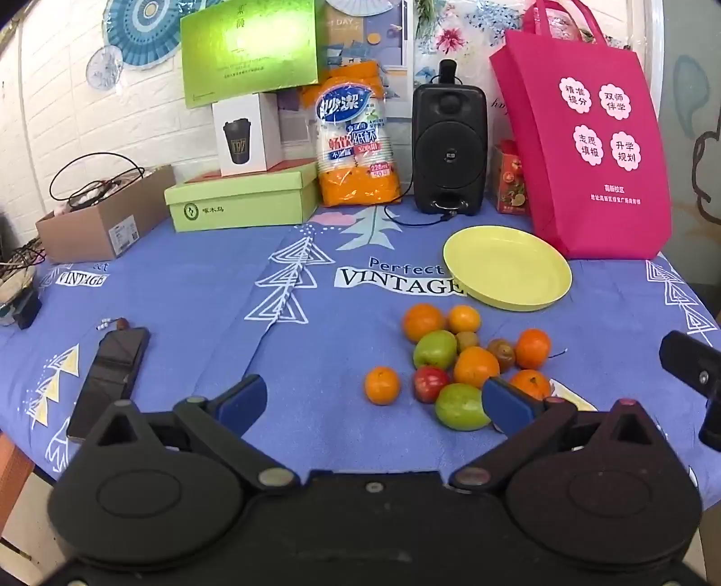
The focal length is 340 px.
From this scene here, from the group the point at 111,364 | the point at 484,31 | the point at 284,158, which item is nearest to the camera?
the point at 111,364

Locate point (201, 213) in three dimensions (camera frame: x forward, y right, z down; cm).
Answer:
(56.1, -32.0, -15.8)

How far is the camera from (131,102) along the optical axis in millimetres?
553

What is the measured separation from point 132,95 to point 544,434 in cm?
94.0

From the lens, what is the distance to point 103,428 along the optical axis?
6.5 centimetres

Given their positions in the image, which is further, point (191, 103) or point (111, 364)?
point (191, 103)

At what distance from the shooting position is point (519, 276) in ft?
1.418

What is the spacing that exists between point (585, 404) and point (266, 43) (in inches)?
27.13

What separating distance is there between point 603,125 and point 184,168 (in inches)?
34.90

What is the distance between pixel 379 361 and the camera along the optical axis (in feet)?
1.071

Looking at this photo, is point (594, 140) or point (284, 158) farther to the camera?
point (284, 158)

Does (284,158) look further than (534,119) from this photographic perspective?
Yes

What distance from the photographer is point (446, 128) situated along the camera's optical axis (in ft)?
1.611

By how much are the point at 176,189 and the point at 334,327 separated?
0.440 metres

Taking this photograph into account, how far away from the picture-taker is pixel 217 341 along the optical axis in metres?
0.348

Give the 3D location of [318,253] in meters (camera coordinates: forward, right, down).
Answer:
(0.496, -0.081, -0.067)

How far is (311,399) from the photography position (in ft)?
0.960

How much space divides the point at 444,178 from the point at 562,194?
0.200 m

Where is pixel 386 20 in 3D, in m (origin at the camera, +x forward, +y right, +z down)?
(0.473, 0.026, -0.519)

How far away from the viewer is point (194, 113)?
0.591 meters

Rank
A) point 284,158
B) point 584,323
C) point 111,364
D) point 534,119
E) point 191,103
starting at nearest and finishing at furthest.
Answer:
1. point 111,364
2. point 584,323
3. point 534,119
4. point 191,103
5. point 284,158

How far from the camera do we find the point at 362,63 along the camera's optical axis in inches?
20.71

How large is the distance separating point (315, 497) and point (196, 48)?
0.718 meters
